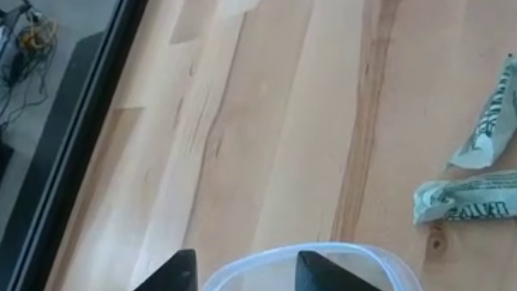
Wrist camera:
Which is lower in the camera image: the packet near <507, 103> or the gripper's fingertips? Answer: the gripper's fingertips
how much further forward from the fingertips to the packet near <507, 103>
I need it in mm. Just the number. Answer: 82
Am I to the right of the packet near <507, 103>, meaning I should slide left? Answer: nope
